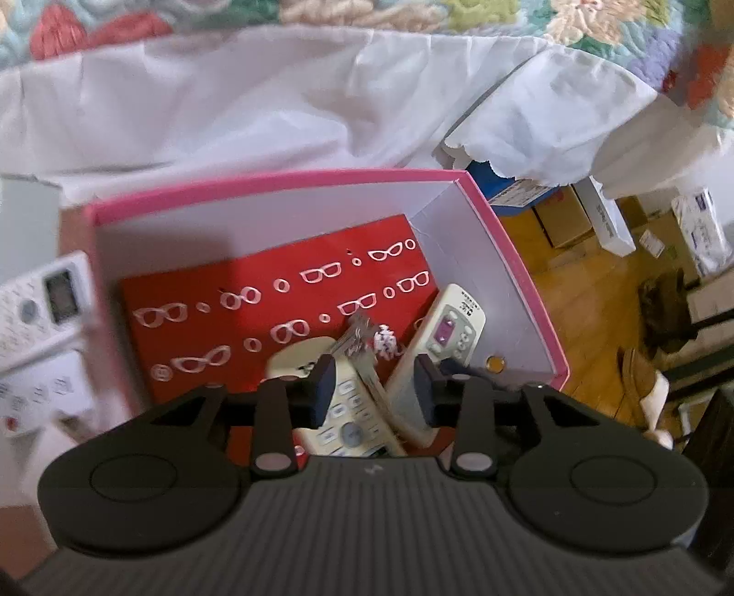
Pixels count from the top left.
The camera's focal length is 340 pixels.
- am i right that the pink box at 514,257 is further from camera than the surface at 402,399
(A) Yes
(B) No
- A
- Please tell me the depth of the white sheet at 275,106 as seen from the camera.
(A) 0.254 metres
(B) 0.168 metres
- A
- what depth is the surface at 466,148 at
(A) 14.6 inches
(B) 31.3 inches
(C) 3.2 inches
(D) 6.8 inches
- A
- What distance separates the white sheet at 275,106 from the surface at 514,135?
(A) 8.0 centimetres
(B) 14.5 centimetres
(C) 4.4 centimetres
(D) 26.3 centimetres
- D
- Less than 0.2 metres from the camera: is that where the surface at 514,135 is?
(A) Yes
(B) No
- B
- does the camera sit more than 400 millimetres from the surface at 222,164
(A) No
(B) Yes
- A
